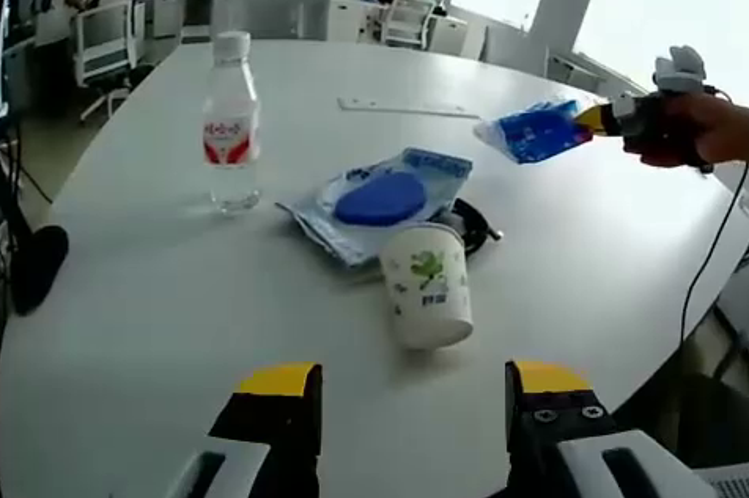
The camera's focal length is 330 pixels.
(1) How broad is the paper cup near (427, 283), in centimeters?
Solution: 5.7 centimeters.
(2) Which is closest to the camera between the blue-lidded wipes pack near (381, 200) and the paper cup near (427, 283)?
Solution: The paper cup.
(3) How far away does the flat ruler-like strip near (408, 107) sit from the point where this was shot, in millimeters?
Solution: 610 millimeters.
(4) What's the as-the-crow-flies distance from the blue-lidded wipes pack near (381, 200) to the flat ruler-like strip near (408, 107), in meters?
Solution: 0.336 meters.
